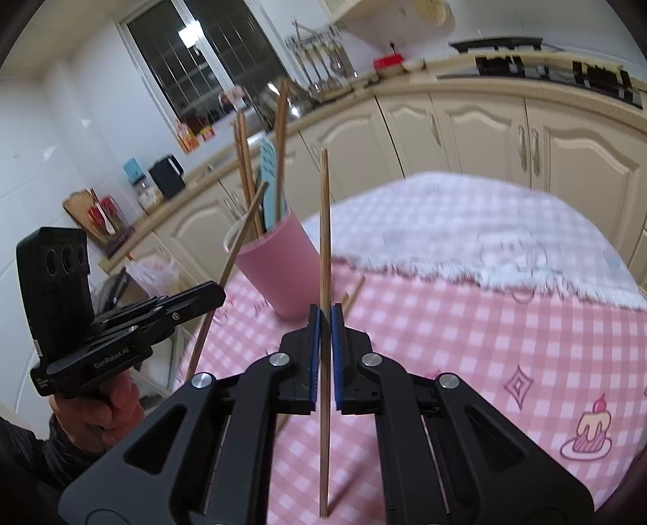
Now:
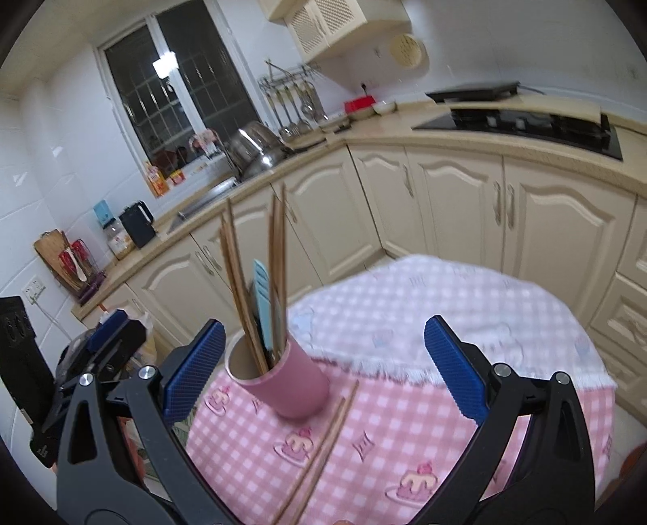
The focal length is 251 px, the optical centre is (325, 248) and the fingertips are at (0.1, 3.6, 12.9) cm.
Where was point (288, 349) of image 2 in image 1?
[286, 217]
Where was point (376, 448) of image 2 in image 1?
[377, 349]
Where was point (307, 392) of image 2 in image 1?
[306, 277]
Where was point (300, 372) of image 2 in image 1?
[299, 249]
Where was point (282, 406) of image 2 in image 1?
[279, 301]
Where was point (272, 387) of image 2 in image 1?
[267, 258]
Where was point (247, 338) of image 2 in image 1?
[250, 222]
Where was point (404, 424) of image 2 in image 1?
[412, 322]
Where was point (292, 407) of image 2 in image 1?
[290, 300]
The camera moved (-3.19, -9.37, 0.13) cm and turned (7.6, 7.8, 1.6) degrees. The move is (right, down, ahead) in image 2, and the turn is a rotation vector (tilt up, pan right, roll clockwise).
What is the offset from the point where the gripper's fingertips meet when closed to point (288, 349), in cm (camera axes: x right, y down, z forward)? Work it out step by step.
Match in image 1: (286, 217)
Lens distortion: too large to triangulate
Estimated depth ≈ 22.2 cm
Right of the camera ≈ -3.6 cm
Down from the camera ≈ 9.6 cm
From the fingertips = (right, down, depth) - fingertips = (-3.6, 9.6, 22.2) - (0.1, 3.6, 12.9) = (-3.7, 6.0, 9.3) cm
Between the fingers? no
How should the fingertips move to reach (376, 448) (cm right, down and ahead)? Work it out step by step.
Match in image 1: (377, 349)
Lens distortion: too large to triangulate
Estimated depth ≈ 19.4 cm
Right of the camera ≈ 5.2 cm
Down from the camera ≈ 20.9 cm
From the fingertips = (right, down, depth) - fingertips = (5.2, 20.9, 19.4) - (0.1, 3.6, 12.9) = (5.1, 17.3, 6.5) cm
Between the fingers? no
